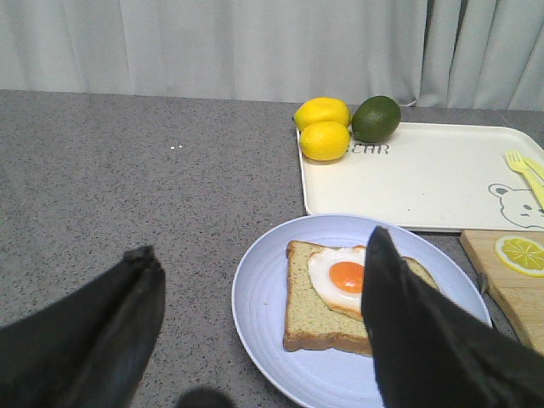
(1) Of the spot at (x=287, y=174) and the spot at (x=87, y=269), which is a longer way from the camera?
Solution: The spot at (x=287, y=174)
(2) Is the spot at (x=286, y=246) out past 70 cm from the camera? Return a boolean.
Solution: False
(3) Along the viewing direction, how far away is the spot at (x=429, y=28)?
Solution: 70.5 cm
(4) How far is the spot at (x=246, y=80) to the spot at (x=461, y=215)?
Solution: 43.0 cm
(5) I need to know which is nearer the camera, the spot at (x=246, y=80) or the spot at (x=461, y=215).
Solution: The spot at (x=461, y=215)
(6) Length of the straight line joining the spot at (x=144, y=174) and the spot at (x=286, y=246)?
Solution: 24.0 cm
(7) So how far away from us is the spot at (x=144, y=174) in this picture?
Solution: 56.4 cm
